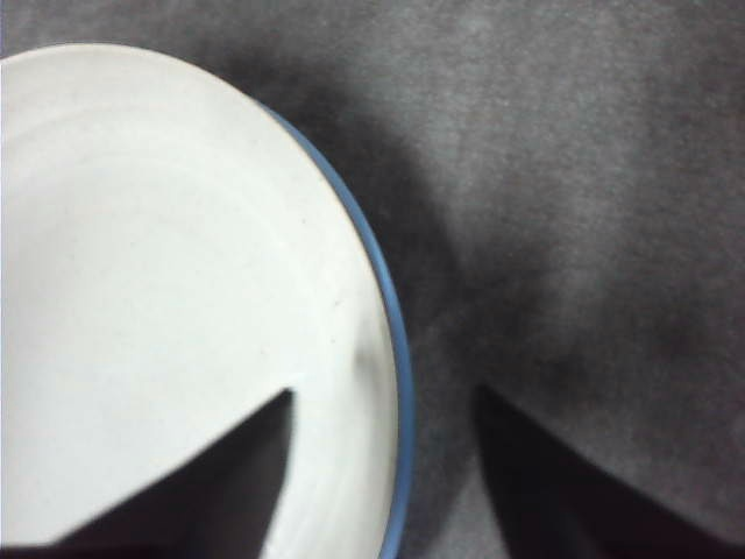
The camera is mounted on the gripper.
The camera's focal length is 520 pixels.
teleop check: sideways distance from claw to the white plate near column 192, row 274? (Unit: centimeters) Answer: left 5.9 cm
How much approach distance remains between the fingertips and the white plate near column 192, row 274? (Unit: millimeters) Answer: ~48 mm
